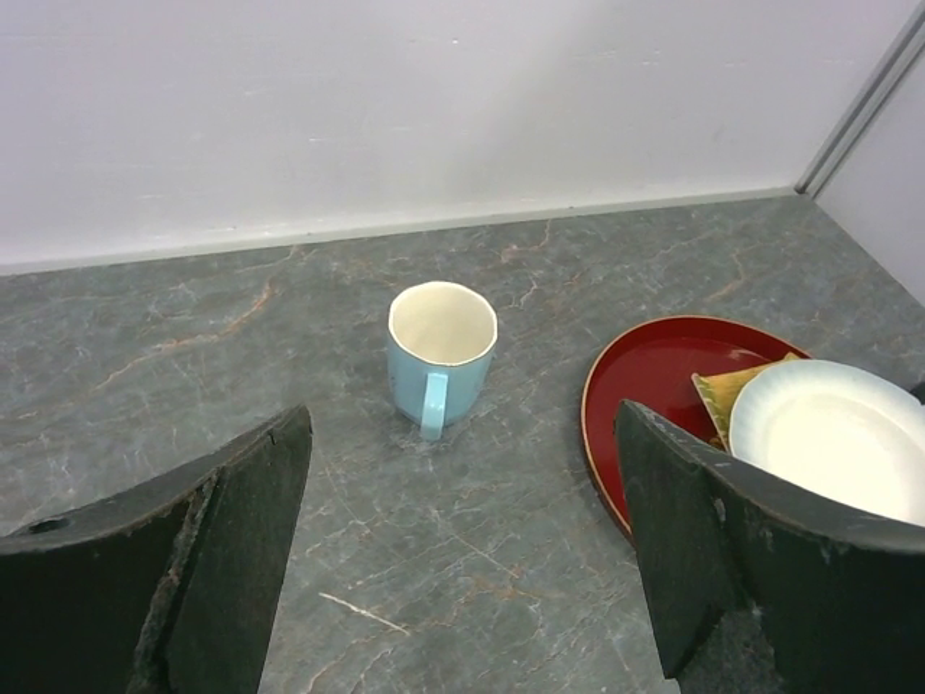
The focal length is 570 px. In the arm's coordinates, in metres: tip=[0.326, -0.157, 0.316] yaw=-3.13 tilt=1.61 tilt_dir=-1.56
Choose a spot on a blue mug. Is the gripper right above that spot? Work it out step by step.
Blue mug: pixel (441, 324)
Going straight down, the gripper lands at: (412, 677)
Error right in the picture ≈ 0.005 m
Error up in the picture ≈ 0.240 m
Picture right, in the arm's axes = (cos(yaw), sin(yaw)) = (cos(-3.13), sin(-3.13)) = (-1.000, -0.012)
Picture up, in the arm's axes = (-sin(yaw), cos(yaw)) = (0.012, -1.000)
Move = error right × picture right + error up × picture up = 0.005 × (-1.000, -0.012) + 0.240 × (0.012, -1.000) = (-0.002, -0.240) m
Target = tip + move = (0.326, -0.157) + (-0.002, -0.240) = (0.324, -0.397) m
Length of the move = √((-0.002)² + (-0.240)²) = 0.240 m
Lined up (within 0.02 m)? 0.240 ≥ 0.02, so no
